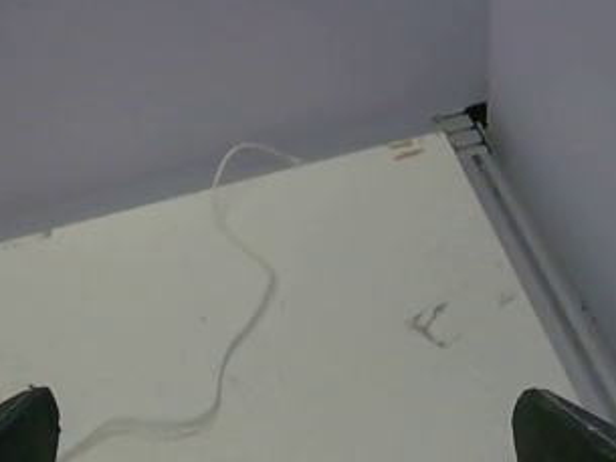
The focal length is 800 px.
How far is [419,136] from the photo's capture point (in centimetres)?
88.8

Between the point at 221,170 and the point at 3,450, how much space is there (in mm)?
762

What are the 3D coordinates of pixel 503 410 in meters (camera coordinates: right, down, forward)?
(0.152, 0.140, 0.611)

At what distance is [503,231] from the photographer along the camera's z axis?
75.9 cm

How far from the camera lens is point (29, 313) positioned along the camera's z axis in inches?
30.47

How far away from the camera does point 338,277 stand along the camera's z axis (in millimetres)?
742

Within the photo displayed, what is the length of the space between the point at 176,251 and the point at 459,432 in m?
0.348

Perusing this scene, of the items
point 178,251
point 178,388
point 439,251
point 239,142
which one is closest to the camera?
point 178,388

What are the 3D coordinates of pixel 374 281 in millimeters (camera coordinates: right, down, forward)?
(61, 48, 732)

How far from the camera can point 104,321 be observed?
2.459 ft

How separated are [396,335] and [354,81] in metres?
0.305

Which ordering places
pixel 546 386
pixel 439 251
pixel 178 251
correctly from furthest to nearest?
pixel 178 251
pixel 439 251
pixel 546 386

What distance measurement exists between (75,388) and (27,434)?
0.597 metres

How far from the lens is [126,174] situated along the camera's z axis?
0.877 m

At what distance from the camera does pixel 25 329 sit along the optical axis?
76.0cm

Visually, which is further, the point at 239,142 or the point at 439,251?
the point at 239,142

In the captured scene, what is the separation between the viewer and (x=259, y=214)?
826 mm

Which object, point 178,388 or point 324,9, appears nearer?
point 178,388

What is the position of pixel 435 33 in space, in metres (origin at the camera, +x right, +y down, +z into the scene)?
(0.129, -0.200, 0.840)

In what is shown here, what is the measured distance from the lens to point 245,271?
0.768m

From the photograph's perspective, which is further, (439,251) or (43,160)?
(43,160)

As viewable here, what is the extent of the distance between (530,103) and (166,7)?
1.153 feet

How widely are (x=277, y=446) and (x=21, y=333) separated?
298 millimetres
